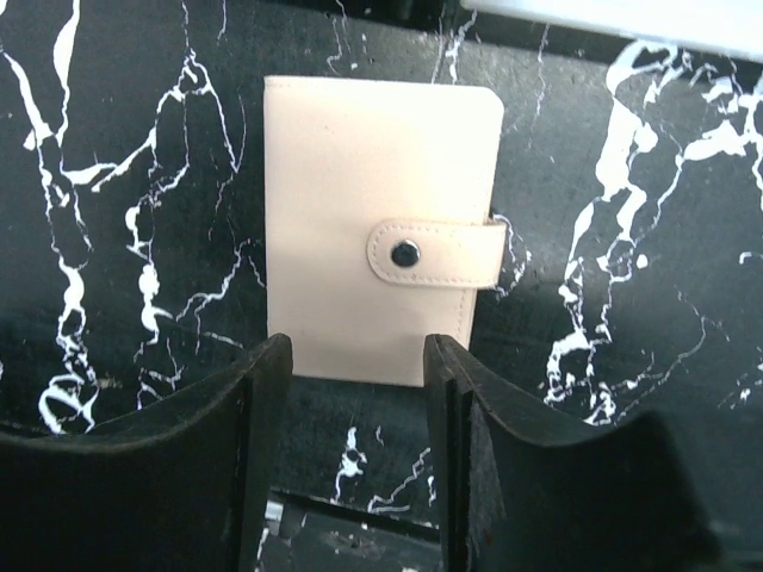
Question: I need the width of the card holder. Answer in centimetres. Number only.
Answer: 8.1

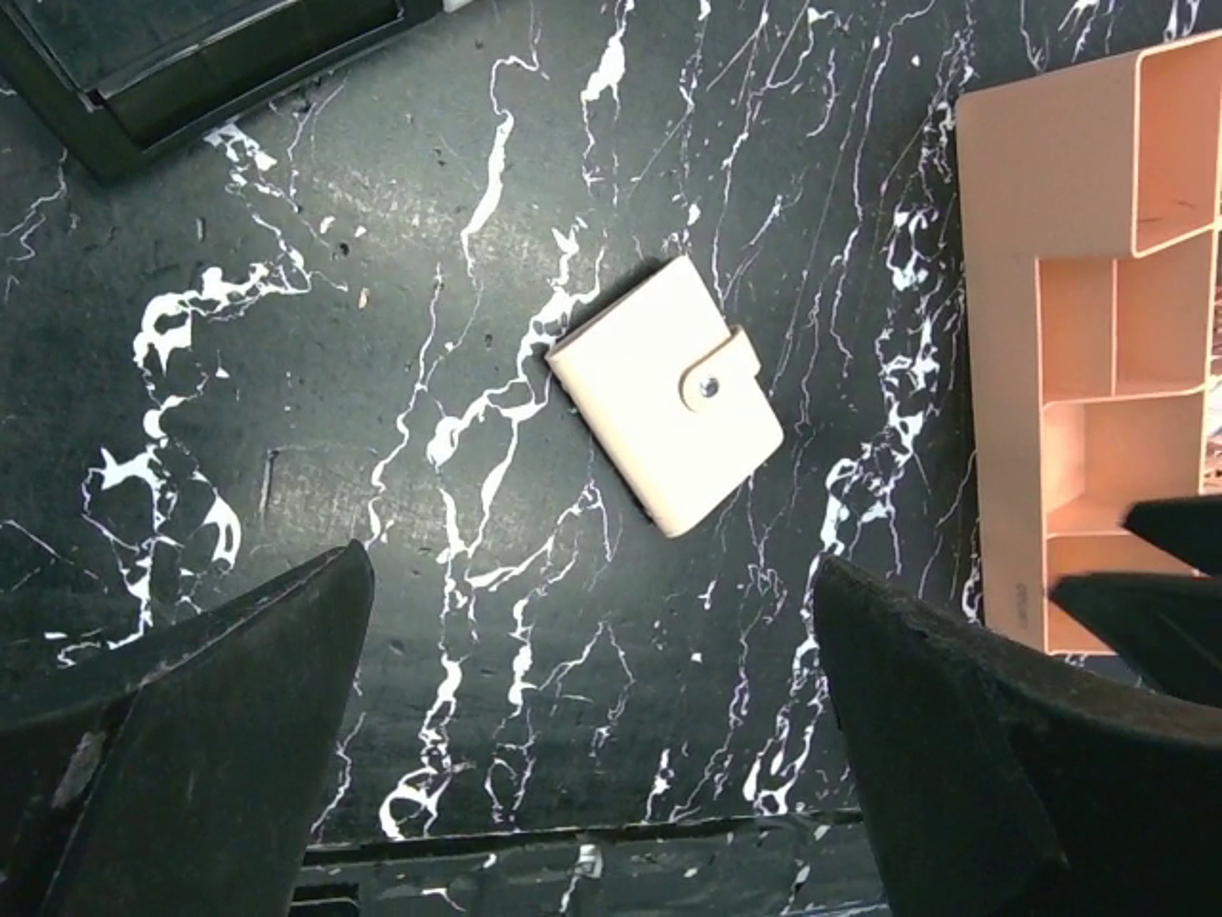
Question: I need the width of the wallet. Answer in centimetres. Number only.
Answer: 8.0

